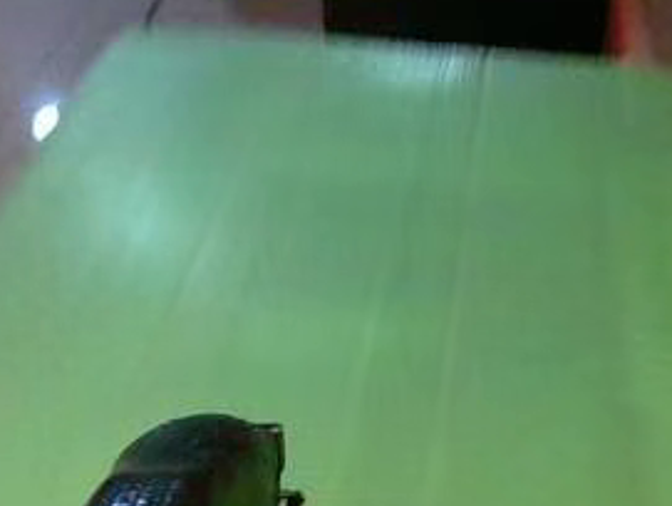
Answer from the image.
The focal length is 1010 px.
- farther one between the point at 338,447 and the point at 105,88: point at 105,88
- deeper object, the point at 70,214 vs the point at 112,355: point at 70,214
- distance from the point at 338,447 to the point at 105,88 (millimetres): 226
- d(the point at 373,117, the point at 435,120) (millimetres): 25
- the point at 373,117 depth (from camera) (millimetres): 414
